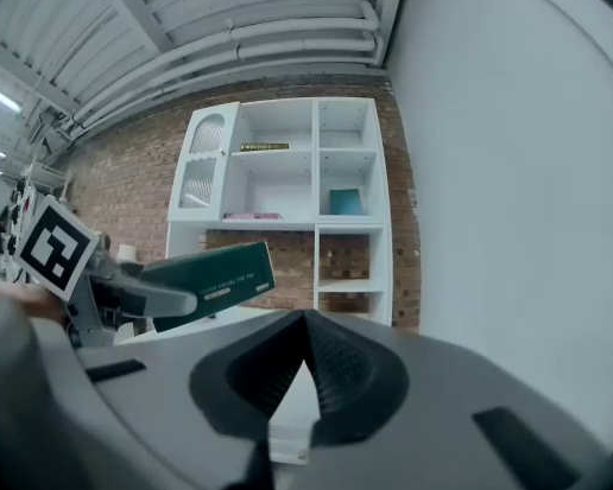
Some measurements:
### distance camera the pack at (208,281)
A rough figure will do.
19 cm.

### Can you measure the spot at pixel (400,196) to the pack at (208,281)? A rough figure will do.
111 cm.

### How far is the spot at pixel (375,215) to the spot at pixel (276,97)? A rough figure will do.
119 cm.

### is the spot at pixel (341,114) closer than 200 cm to the camera
Yes.

### Roughly how much farther back than the spot at pixel (203,172) is the spot at pixel (395,171)? A rough figure will do.
27 cm.

### Is the spot at pixel (276,97) nearer to the point the photo was taken from than the spot at pixel (375,215)?
No.

